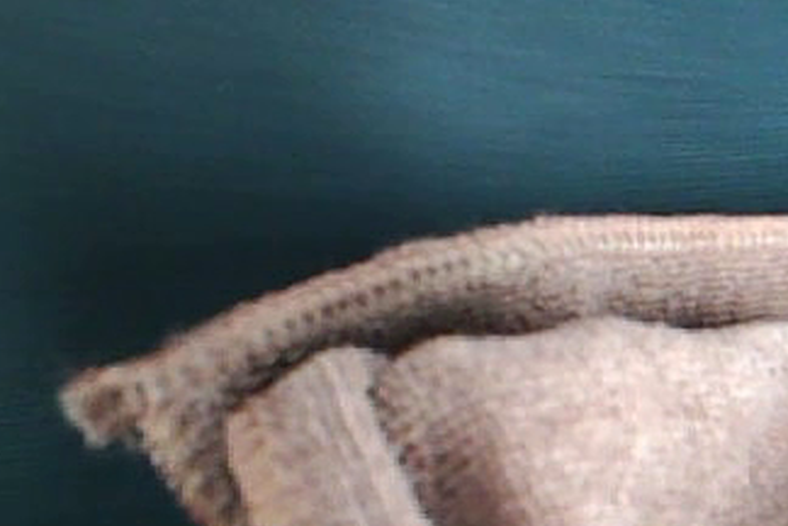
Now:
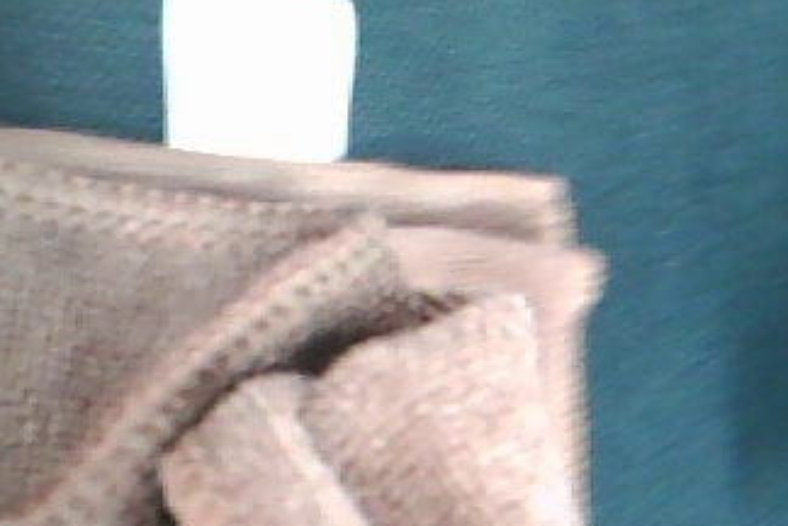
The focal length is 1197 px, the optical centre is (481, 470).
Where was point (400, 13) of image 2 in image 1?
out of view
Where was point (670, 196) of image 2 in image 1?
out of view
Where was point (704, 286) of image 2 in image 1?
out of view
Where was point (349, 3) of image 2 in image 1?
out of view
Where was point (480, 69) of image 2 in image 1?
out of view
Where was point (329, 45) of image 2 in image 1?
out of view
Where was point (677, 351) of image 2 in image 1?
out of view
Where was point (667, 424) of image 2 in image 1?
out of view
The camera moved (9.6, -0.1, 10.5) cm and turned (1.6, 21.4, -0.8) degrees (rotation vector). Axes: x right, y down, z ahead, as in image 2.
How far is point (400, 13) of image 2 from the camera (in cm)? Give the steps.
In image 1: out of view, so can't triangulate
Depth ≈ 20.8 cm
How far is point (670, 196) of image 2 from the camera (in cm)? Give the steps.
In image 1: out of view, so can't triangulate
Depth ≈ 25.0 cm
